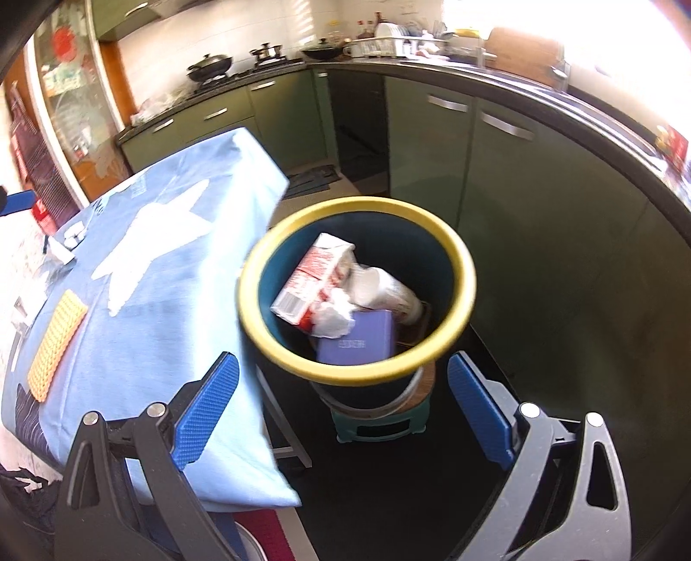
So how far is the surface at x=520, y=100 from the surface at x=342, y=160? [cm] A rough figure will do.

125

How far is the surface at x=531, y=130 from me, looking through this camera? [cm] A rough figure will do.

32

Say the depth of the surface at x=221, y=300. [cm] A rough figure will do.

22

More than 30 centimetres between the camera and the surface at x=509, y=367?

yes

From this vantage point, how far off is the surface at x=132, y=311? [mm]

195

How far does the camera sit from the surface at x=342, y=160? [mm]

1443

